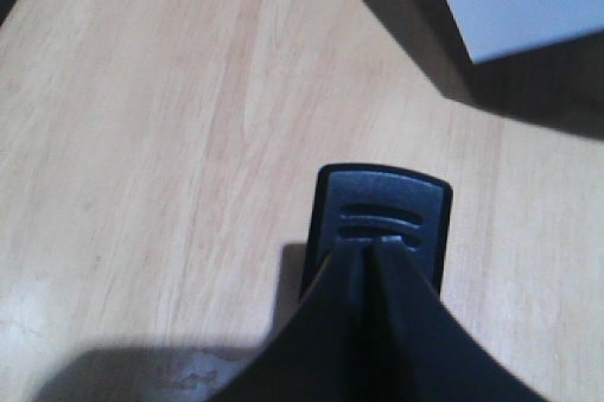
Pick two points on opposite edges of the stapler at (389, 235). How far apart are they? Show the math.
Real span ~ 3.0 cm
Edges: (310, 227), (447, 242)
Span in the image = sqrt((447 - 310)**2 + (242 - 227)**2) = 138 px
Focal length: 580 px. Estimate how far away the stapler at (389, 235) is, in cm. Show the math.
Depth = focal length * real span / span in the image = 580 * 3.0 / 138 = 12.6 cm
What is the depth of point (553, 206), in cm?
22.5
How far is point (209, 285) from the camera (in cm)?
20.6
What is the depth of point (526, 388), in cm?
6.9
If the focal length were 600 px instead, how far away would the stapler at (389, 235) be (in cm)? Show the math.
Depth = focal length * real span / span in the image = 600 * 3.0 / 138 = 13.0 cm
